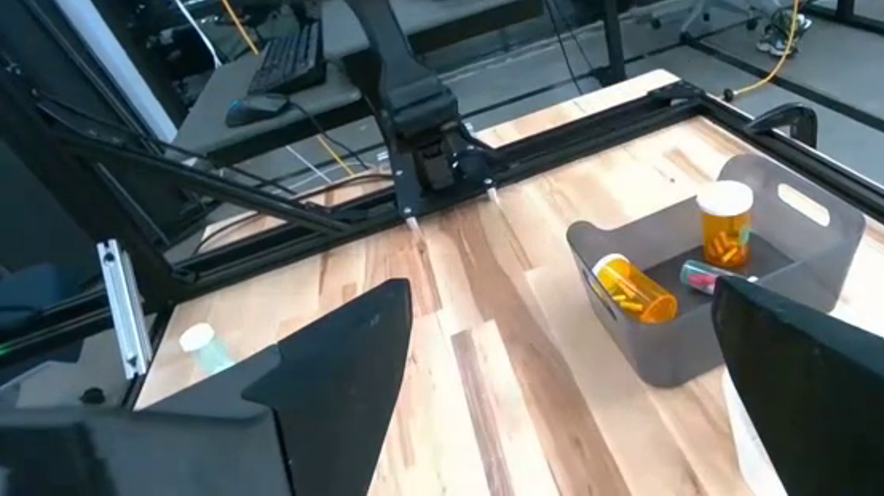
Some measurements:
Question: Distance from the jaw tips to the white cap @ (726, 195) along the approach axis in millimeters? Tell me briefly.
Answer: Approximately 331 mm.

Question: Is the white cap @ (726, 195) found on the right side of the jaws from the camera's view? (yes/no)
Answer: Yes.

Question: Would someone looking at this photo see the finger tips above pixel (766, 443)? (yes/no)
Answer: Yes.

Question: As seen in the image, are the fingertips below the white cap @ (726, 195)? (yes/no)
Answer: Yes.

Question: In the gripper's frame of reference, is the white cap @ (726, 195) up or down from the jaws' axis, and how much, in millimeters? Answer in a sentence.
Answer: Move 92 mm down.

